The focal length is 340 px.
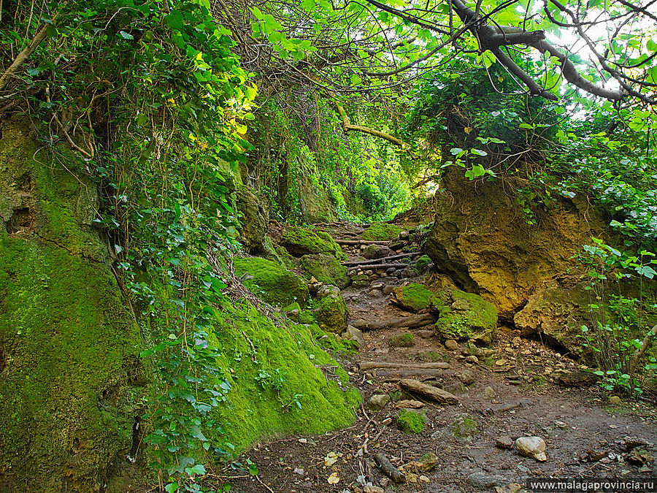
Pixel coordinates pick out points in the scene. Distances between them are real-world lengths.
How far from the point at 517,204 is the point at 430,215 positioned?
4.90ft

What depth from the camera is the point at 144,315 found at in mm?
2164

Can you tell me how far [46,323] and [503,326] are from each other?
5267 mm

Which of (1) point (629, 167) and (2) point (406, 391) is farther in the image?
(1) point (629, 167)

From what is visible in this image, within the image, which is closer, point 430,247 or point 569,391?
point 569,391

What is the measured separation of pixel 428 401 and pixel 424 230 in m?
4.81

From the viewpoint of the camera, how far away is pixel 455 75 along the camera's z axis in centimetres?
504

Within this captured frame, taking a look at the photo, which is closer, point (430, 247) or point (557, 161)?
point (557, 161)

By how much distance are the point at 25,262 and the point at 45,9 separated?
1281mm

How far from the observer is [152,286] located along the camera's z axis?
228cm

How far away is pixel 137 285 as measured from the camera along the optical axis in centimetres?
205

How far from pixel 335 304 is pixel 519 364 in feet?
8.14

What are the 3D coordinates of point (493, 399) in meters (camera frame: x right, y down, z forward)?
(1.74, 1.62, 3.62)

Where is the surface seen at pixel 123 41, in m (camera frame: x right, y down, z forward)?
(-1.06, -1.05, 1.76)

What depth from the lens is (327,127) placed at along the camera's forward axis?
736 cm

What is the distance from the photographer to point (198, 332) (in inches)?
66.9

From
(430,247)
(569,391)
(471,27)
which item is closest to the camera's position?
(471,27)

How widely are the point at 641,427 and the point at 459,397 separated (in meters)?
1.47

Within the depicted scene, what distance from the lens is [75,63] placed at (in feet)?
6.21

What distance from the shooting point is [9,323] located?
1.61 metres

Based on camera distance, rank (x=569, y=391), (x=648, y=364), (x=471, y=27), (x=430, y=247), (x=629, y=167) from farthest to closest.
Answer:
(x=430, y=247), (x=629, y=167), (x=569, y=391), (x=648, y=364), (x=471, y=27)

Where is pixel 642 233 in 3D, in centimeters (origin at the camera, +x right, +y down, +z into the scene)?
(381, -16, 416)

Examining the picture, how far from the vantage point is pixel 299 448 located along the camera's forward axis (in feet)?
8.92
